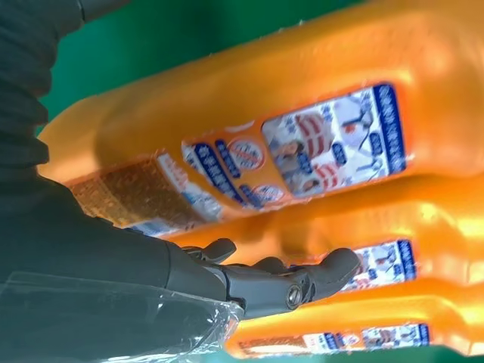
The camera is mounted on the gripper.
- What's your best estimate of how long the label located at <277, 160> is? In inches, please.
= 3.3
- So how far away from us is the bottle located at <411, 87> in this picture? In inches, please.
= 4.6
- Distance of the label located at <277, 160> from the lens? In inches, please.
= 5.4
